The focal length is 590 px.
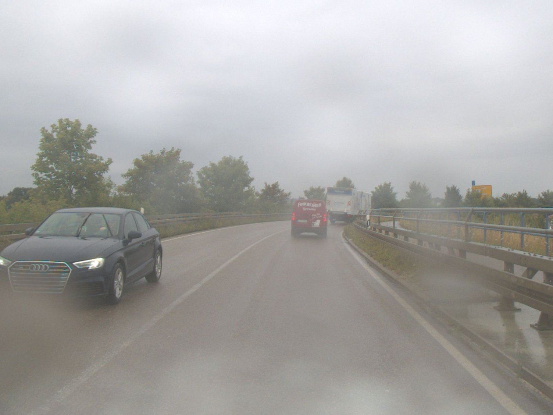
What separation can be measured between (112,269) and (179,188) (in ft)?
111

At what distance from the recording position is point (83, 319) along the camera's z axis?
8.26 meters

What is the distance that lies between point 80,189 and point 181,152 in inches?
531

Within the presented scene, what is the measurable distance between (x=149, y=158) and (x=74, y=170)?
14959 mm

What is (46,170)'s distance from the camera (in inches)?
1111

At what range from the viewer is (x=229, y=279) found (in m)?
12.6

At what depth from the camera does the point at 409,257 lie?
15463 mm

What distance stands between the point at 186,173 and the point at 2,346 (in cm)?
3655

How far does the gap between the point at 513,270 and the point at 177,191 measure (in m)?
36.4

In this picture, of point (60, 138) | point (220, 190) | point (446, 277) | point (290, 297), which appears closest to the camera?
point (290, 297)

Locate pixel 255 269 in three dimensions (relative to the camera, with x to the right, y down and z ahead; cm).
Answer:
(-52, 151, 1515)

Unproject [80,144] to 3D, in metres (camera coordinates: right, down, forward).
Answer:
(-9.16, -2.83, 28.25)

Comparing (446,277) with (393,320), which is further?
(446,277)

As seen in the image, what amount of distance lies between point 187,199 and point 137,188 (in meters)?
3.76

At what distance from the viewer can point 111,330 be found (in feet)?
24.6

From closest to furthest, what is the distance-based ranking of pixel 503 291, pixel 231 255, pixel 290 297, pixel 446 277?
pixel 503 291 → pixel 290 297 → pixel 446 277 → pixel 231 255

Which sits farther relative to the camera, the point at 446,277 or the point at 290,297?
the point at 446,277

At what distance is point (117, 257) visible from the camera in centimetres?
954

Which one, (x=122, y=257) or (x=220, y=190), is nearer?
(x=122, y=257)

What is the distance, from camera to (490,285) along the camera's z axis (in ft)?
27.5

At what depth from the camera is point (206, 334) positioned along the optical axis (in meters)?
7.31

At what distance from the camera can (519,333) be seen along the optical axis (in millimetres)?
6871

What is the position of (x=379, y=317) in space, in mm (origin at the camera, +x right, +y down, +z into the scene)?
(1483, 1518, 8530)
